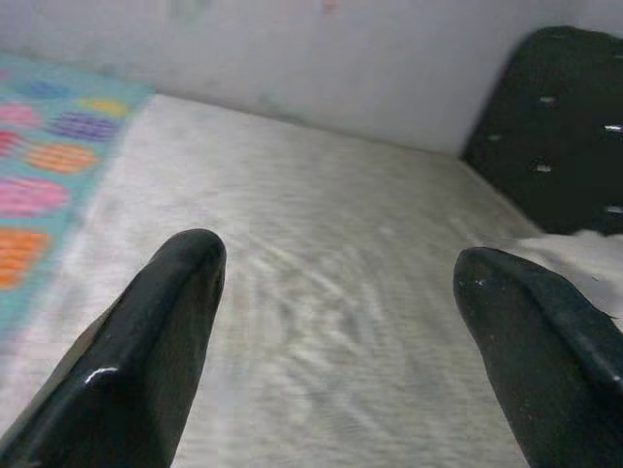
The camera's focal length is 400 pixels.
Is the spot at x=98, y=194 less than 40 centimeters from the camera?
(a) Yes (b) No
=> b
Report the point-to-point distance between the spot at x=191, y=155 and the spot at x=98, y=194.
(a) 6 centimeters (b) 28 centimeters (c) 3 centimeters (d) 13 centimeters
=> b
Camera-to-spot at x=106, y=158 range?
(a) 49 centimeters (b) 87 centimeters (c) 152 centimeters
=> b
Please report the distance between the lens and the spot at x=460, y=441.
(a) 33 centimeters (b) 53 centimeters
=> b
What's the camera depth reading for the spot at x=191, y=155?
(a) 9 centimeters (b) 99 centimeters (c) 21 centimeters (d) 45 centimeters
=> b
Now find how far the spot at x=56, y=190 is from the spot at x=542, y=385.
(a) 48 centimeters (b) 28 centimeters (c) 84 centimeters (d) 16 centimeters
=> c
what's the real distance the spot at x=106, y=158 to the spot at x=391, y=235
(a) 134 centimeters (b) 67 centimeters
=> b
